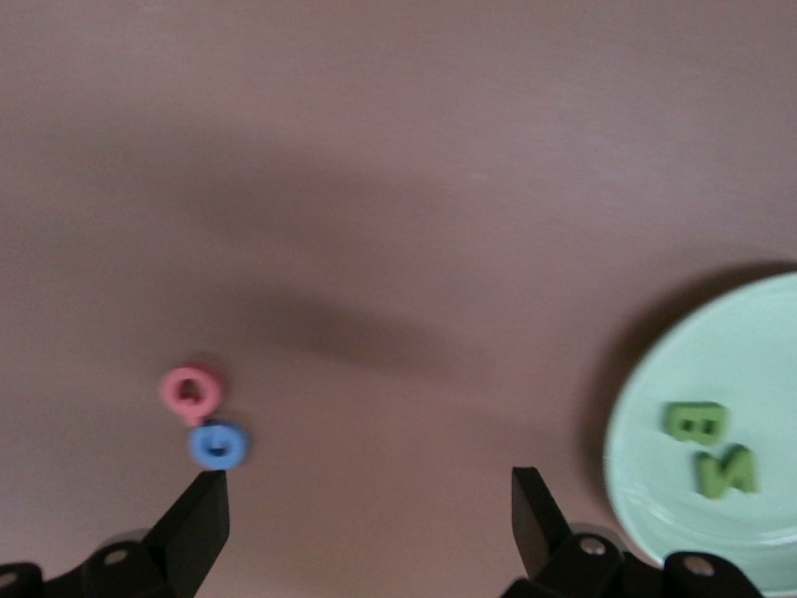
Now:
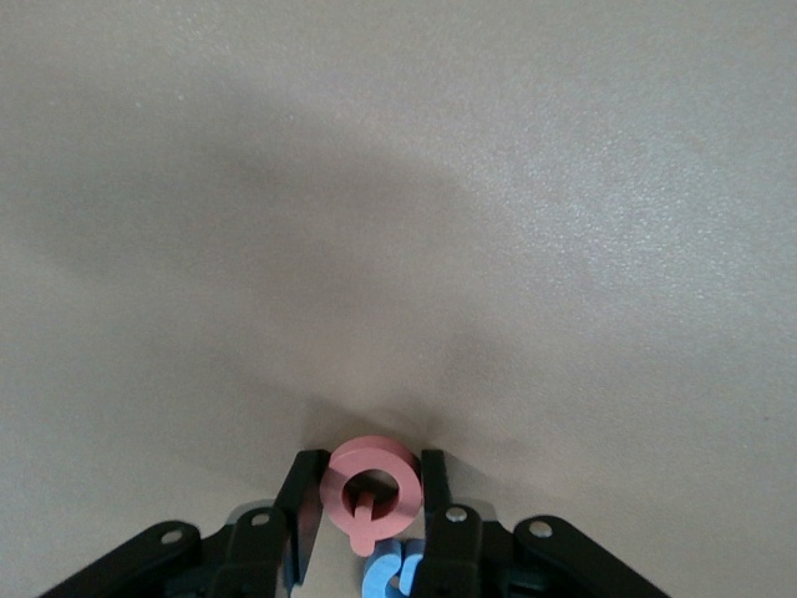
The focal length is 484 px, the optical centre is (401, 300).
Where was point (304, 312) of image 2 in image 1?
[132, 302]
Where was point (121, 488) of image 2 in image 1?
[62, 409]
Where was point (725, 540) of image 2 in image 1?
[387, 398]
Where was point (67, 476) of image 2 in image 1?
[33, 406]
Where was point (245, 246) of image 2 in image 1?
[94, 272]
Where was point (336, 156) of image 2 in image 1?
[127, 221]
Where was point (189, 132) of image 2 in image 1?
[53, 219]
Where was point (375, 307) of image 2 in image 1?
[166, 294]
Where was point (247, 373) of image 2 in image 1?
[111, 338]
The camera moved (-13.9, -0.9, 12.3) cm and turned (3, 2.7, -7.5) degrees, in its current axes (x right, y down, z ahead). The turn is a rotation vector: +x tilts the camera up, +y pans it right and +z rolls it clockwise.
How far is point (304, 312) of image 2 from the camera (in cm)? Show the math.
Match in image 1: (132, 302)
Lens distortion: small
With the camera's turn undone = (132, 302) rotated by (-3, -2.7, 7.5) degrees = (102, 290)
Disparity in x = 102 - 304 = -202 px
Pixels from centre = 102 - 401 = -299 px
Depth = (focal length · move right - pixels from centre · move ahead) / disparity = (484 · (-13.9) - (-299) · 12.3) / (-202) = (-6727.6 - (-3677.7)) / (-202) = -3049.9 / (-202) = 15.1 cm
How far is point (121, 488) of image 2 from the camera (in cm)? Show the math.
Match in image 1: (62, 409)
Lens distortion: small
With the camera's turn undone = (62, 409) rotated by (-3, -2.7, 7.5) degrees = (9, 391)
Disparity in x = 9 - 121 = -112 px
Pixels from centre = 9 - 401 = -392 px
Depth = (focal length · move right - pixels from centre · move ahead) / disparity = (484 · (-13.9) - (-392) · 12.3) / (-112) = (-6727.6 - (-4821.6)) / (-112) = -1906 / (-112) = 17.0 cm
